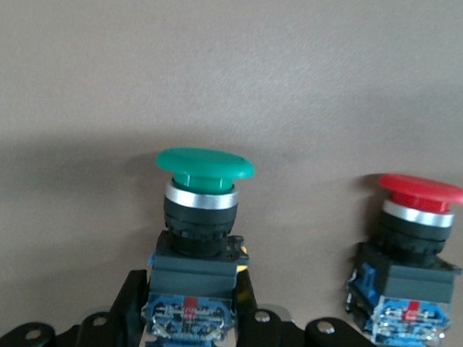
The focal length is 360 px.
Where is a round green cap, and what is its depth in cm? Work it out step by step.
Pixel: (204, 171)
Opposite edges: (157, 165), (250, 177)
Apparent size = √((250 - 157)² + (177 - 165)²) = 94 px
True size ≈ 3.5 cm
Distance = focal length · true size / apparent size = 360 · 3.5 / 94 = 13.4 cm
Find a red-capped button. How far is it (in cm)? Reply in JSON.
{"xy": [423, 194], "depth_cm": 15.1}
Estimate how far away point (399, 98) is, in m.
0.18
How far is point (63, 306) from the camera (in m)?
0.17
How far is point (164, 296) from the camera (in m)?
0.13
